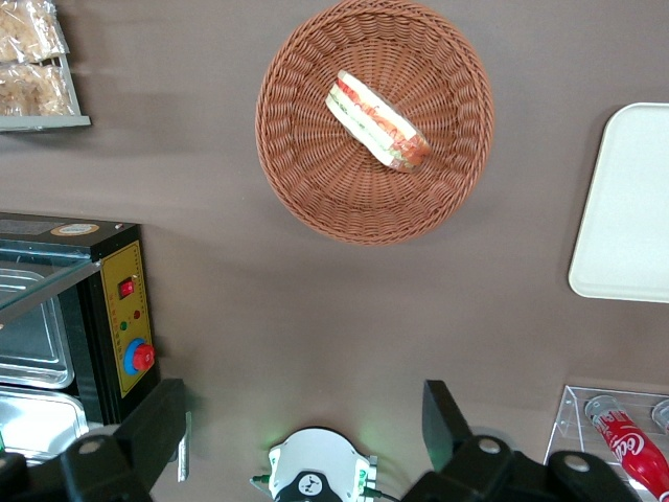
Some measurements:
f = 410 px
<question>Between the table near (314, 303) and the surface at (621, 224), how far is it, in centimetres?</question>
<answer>46</answer>
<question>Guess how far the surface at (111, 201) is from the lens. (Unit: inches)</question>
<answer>25</answer>
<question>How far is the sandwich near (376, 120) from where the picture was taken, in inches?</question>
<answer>18</answer>
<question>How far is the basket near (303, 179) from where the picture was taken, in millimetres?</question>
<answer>571</answer>
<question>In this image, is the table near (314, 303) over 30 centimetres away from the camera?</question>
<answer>yes</answer>
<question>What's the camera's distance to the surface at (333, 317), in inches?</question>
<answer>26</answer>
